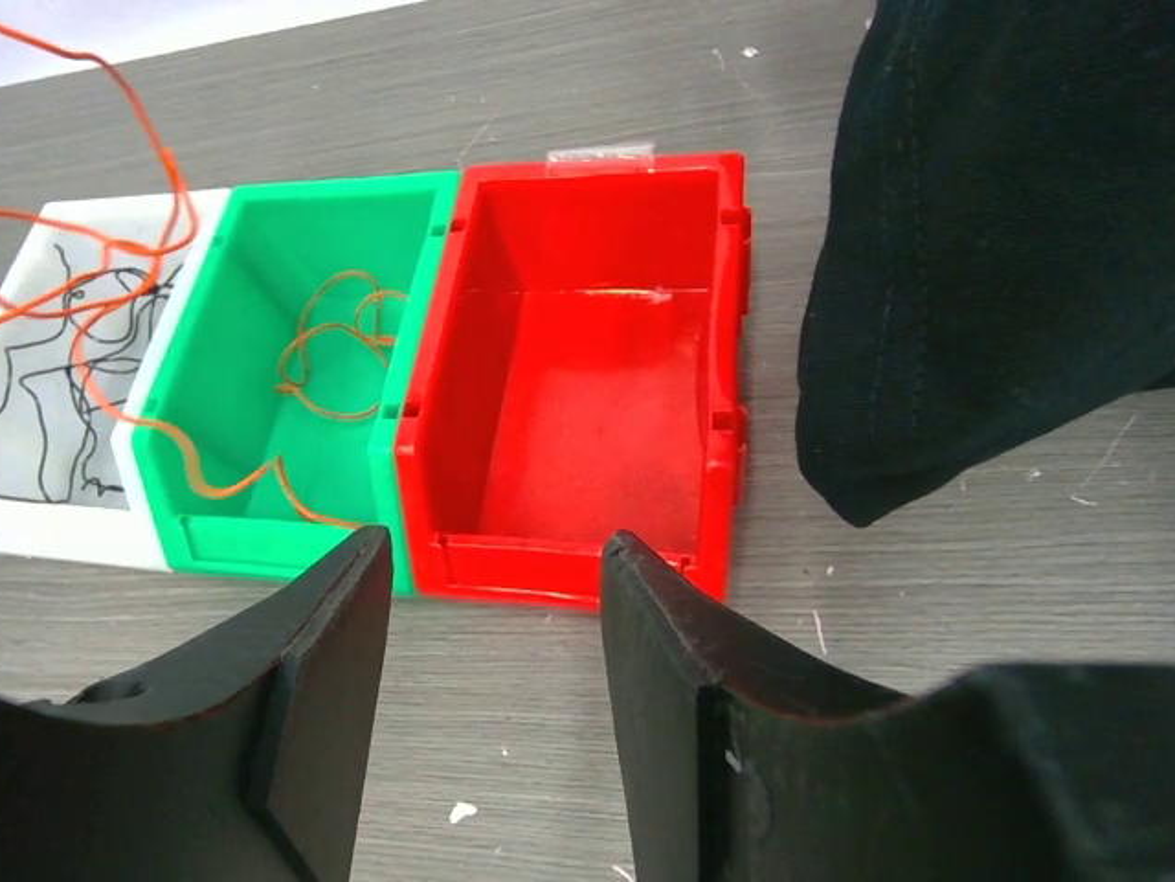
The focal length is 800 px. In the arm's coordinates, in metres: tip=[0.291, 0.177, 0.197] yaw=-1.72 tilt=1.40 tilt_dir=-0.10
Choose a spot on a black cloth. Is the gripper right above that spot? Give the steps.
Black cloth: pixel (1052, 274)
Where the gripper would land: (631, 728)
Gap right in the image: about 0.091 m
Gap up in the image: about 0.015 m
Image right, in the arm's axes = (cos(yaw), sin(yaw)) = (cos(-1.72), sin(-1.72)) = (-0.149, -0.989)
Image up, in the arm's axes = (-sin(yaw), cos(yaw)) = (0.989, -0.149)
Move = gap right * image right + gap up * image up = 0.091 * (-0.149, -0.989) + 0.015 * (0.989, -0.149) = (0.001, -0.092) m
Goal = tip + move = (0.291, 0.177) + (0.001, -0.092) = (0.292, 0.085) m
Distance to move = sqrt(0.001^2 + (-0.092)^2) = 0.092 m
Lined up (within 0.02 m)? 0.092 >= 0.02, so no
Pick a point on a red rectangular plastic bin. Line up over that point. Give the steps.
Red rectangular plastic bin: pixel (571, 430)
Where the gripper would land: (631, 728)
Gap right in the image: about -0.015 m
Gap up in the image: about 0.131 m
Image right, in the arm's axes = (cos(yaw), sin(yaw)) = (cos(-1.72), sin(-1.72)) = (-0.149, -0.989)
Image up, in the arm's axes = (-sin(yaw), cos(yaw)) = (0.989, -0.149)
Move = gap right * image right + gap up * image up = -0.015 * (-0.149, -0.989) + 0.131 * (0.989, -0.149) = (0.132, -0.005) m
Goal = tip + move = (0.291, 0.177) + (0.132, -0.005) = (0.423, 0.172) m
Distance to move = sqrt(0.132^2 + (-0.005)^2) = 0.132 m
Lined up before moving (within 0.02 m)? 0.132 >= 0.02, so no
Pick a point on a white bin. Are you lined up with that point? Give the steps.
White bin: pixel (32, 458)
Where the gripper would land: (631, 728)
Gap right in the image: about -0.285 m
Gap up in the image: about 0.138 m
Image right, in the arm's axes = (cos(yaw), sin(yaw)) = (cos(-1.72), sin(-1.72)) = (-0.149, -0.989)
Image up, in the arm's axes = (-sin(yaw), cos(yaw)) = (0.989, -0.149)
Move = gap right * image right + gap up * image up = -0.285 * (-0.149, -0.989) + 0.138 * (0.989, -0.149) = (0.179, 0.261) m
Goal = tip + move = (0.291, 0.177) + (0.179, 0.261) = (0.470, 0.438) m
Distance to move = sqrt(0.179^2 + 0.261^2) = 0.316 m
Lined up (within 0.02 m)? 0.316 >= 0.02, so no
